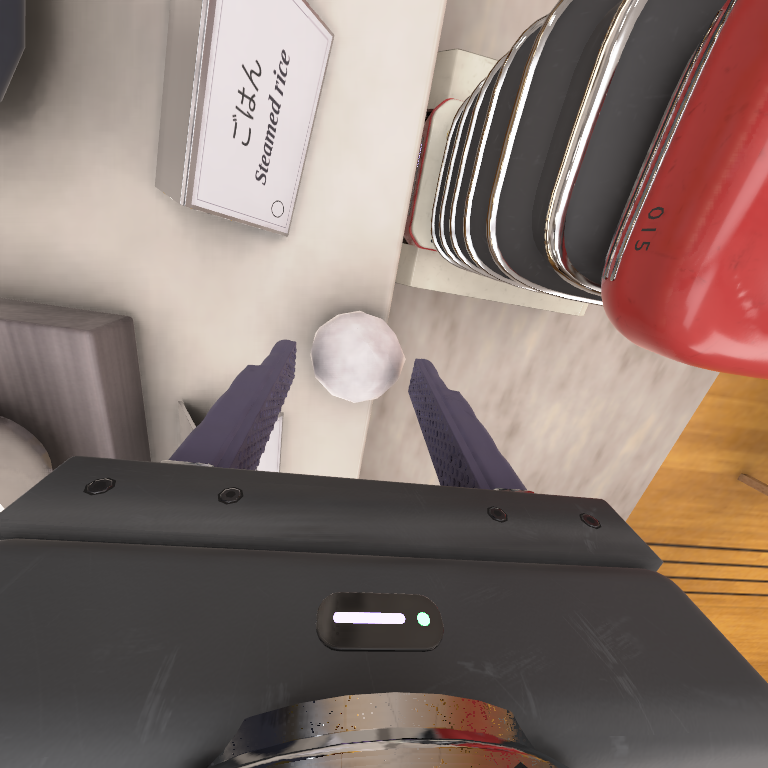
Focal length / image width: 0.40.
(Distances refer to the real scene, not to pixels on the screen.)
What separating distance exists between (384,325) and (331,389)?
0.172 feet

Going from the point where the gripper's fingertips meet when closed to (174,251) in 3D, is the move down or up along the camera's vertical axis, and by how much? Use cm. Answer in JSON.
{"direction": "up", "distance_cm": 7.1}

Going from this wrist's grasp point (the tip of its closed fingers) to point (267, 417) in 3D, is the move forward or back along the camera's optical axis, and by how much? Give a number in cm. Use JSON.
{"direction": "back", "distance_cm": 7.1}

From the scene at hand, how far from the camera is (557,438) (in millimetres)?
1359

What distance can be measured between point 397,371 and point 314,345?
0.054m

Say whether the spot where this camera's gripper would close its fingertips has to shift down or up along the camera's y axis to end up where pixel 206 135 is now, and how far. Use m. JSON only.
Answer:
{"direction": "up", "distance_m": 0.097}

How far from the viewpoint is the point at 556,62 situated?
37.4 cm

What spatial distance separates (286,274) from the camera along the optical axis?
21.2 centimetres

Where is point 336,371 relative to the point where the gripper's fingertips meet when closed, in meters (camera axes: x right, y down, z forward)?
(-0.009, 0.003, -0.015)

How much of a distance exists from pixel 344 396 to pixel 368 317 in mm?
51

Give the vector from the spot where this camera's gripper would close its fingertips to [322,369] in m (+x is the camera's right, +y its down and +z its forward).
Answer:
(-0.018, 0.002, -0.013)

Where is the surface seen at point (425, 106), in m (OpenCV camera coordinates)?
(0.023, -0.155, 0.183)

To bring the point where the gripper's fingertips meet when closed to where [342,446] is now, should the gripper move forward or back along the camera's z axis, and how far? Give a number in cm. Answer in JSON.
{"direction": "forward", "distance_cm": 6.4}

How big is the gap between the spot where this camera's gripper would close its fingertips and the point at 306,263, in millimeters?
74

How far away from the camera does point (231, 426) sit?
0.349ft

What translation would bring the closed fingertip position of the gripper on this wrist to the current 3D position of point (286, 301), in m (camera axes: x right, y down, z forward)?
(-0.047, -0.045, 0.012)

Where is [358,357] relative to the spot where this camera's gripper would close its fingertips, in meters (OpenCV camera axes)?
(0.003, -0.005, -0.015)

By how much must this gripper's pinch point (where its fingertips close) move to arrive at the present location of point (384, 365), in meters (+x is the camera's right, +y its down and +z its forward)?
(0.019, -0.001, -0.010)

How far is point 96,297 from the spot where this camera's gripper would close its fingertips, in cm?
17.0

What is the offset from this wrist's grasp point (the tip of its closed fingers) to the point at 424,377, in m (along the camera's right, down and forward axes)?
(0.041, 0.007, -0.026)
